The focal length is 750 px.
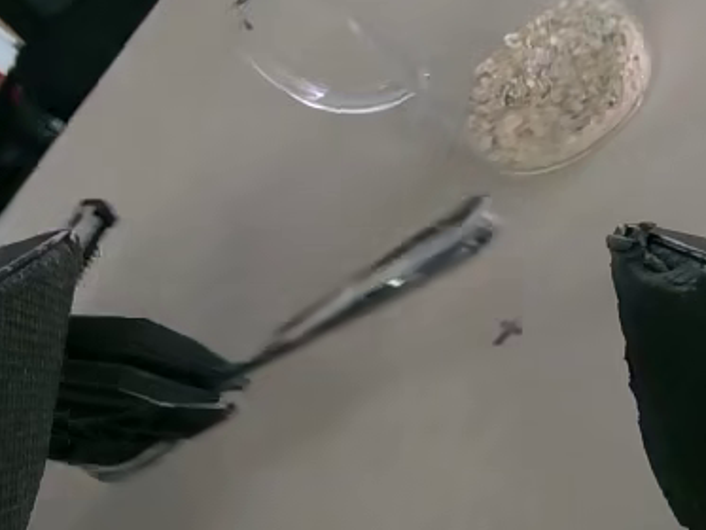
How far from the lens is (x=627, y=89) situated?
199 millimetres

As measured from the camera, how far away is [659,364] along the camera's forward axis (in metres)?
0.091

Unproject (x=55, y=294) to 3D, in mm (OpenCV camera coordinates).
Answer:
(-35, 4, 86)

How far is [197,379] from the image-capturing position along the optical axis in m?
0.201

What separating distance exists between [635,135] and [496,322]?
5.9 cm

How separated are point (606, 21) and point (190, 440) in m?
0.174

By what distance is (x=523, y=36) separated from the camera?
214mm

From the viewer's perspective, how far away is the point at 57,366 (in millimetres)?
85

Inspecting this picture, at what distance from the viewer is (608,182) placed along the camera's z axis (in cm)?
19.1

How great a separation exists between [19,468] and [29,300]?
0.67 inches

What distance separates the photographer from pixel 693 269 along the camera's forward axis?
0.084m

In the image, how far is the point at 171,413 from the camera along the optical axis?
0.196 metres

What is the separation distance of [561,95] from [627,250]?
0.121m

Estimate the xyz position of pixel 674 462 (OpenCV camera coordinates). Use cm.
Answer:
(3.6, 2.2, 9.0)

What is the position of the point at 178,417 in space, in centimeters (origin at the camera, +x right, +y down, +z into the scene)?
(-4.6, 4.0, 19.8)

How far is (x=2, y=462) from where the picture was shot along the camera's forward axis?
0.225ft
